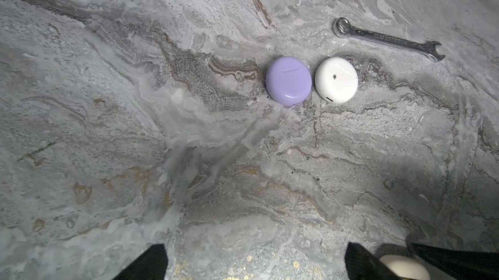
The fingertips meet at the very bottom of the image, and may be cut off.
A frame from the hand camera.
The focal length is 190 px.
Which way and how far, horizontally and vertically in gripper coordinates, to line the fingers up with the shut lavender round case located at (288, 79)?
right: 0.034 m; up: 0.060 m
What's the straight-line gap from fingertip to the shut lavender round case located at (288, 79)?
about 0.156 m
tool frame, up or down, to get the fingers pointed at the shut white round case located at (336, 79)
up
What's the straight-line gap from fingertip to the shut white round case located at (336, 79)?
about 0.184 m
